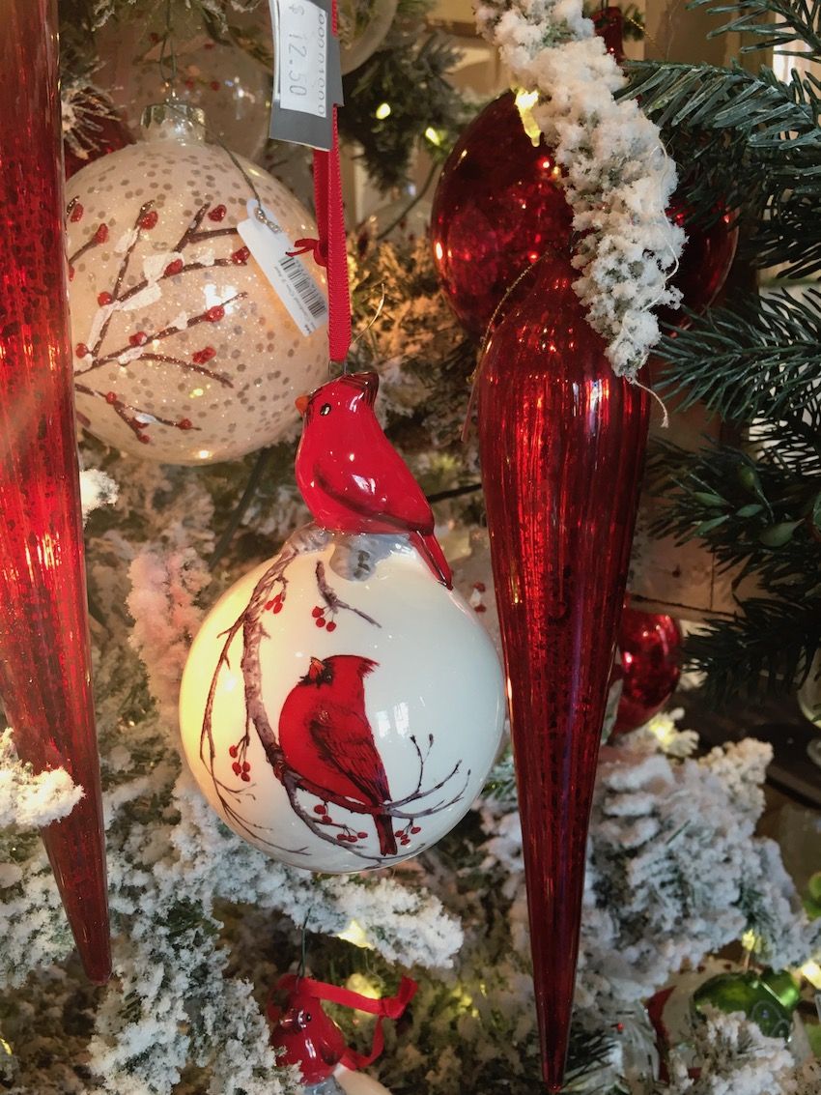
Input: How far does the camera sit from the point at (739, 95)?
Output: 33.8 centimeters
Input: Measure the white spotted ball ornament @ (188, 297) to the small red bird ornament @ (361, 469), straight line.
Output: 7.9 centimeters
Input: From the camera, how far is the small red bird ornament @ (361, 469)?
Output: 36.4 centimeters
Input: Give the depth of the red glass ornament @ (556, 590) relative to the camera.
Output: 37.4 centimeters
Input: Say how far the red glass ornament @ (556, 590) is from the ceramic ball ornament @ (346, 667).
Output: 7.2 centimeters
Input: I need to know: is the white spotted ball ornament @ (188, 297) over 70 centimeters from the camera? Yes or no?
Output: No
